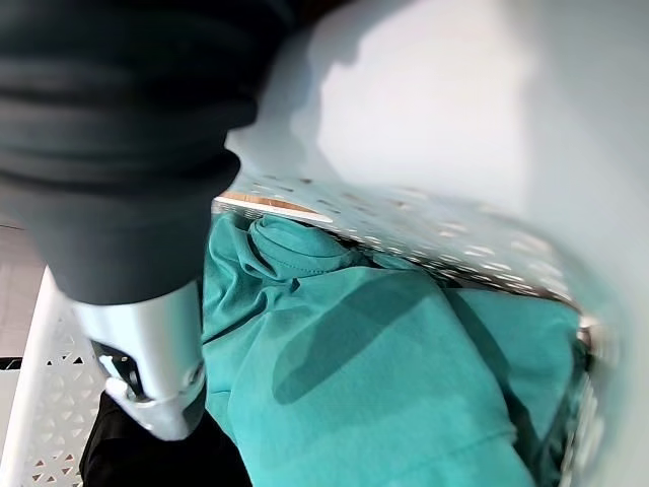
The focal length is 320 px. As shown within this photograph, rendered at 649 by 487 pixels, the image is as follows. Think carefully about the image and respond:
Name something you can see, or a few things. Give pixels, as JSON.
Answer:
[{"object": "teal garment", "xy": [385, 354]}]

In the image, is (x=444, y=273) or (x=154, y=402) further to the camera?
(x=444, y=273)

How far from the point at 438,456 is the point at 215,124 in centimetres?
11.1

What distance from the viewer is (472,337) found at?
11.5 cm

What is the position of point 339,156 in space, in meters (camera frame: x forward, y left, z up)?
(0.069, -0.007, 0.022)

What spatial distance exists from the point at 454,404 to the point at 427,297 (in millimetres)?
37

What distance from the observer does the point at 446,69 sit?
46mm

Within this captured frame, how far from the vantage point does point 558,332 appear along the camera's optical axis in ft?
0.339

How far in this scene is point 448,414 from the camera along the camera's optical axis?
0.102m

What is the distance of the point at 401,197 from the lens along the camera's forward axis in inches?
2.92

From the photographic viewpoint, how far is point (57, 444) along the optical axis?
8.44 inches

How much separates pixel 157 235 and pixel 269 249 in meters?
0.092

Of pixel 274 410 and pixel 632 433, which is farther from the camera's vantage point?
pixel 274 410

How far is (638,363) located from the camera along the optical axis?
81mm

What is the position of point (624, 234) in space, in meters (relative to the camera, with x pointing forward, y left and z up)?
(0.054, -0.054, 0.004)

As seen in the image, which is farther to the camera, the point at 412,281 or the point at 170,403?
the point at 412,281

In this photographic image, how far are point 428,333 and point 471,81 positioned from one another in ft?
0.296

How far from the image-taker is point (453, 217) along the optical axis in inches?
2.96
